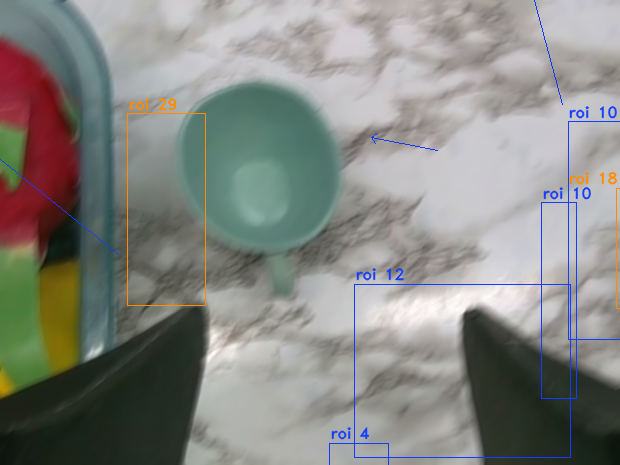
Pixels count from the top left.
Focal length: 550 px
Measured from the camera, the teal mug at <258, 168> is 34.9 cm away.
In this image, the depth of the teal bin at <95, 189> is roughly 26.0 cm.
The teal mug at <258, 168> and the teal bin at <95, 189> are 11.3 cm apart.
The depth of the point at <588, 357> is 34.5 cm.
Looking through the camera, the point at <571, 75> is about 39.3 cm away.
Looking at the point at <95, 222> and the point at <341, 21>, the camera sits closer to the point at <95, 222>.
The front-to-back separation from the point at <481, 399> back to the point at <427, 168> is 24.2 cm.
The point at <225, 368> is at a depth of 32.6 cm.
